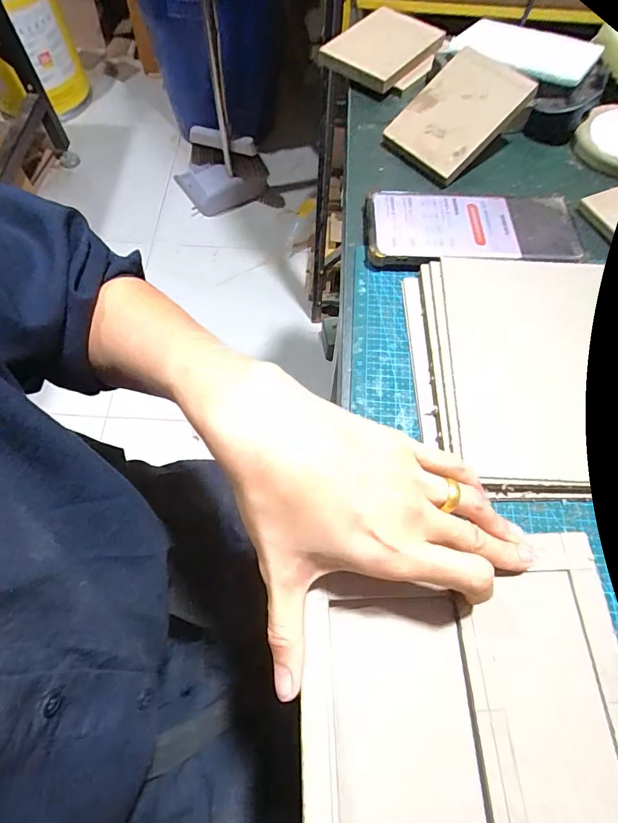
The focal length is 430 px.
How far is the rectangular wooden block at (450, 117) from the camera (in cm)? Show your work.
Edge pixels: (506, 65), (413, 163)
Physical size across the line of sight ≈ 11.5 cm
Apparent size = sqrt((506 - 413)^2 + (163 - 65)^2) = 135 px
Distance from the camera = focal length * physical size / apparent size = 430 * 11.5 / 135 = 36.6 cm
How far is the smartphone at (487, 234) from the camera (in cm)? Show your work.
Edge pixels: (364, 229), (576, 230)
Physical size across the line of sight ≈ 16.5 cm
Apparent size = sqrt((576 - 364)^2 + (230 - 229)^2) = 212 px
Distance from the camera = focal length * physical size / apparent size = 430 * 16.5 / 212 = 33.5 cm
